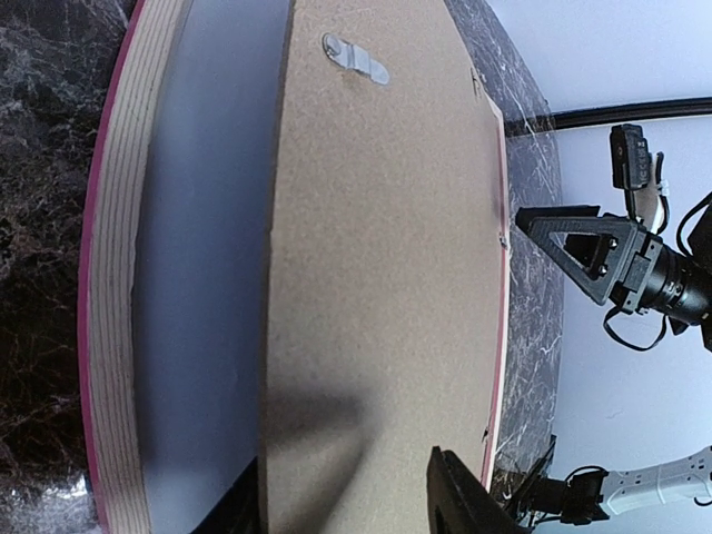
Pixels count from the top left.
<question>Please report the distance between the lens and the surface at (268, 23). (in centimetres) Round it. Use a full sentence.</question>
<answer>The surface at (268, 23) sits 15 cm from the camera.</answer>
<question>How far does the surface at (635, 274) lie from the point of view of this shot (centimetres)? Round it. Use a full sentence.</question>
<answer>The estimated depth of the surface at (635, 274) from the camera is 23 cm.</answer>
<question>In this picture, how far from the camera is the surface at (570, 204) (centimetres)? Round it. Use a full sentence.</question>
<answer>In this image, the depth of the surface at (570, 204) is roughly 76 cm.</answer>
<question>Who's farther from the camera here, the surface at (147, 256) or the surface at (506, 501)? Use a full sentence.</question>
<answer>Of the surface at (147, 256) and the surface at (506, 501), the more distant from the viewpoint is the surface at (506, 501).</answer>
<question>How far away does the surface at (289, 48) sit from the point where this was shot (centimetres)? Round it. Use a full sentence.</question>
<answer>The depth of the surface at (289, 48) is 7 cm.</answer>
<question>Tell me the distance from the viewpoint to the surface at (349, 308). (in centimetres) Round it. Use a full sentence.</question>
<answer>As far as I can tell, the surface at (349, 308) is 10 cm from the camera.</answer>
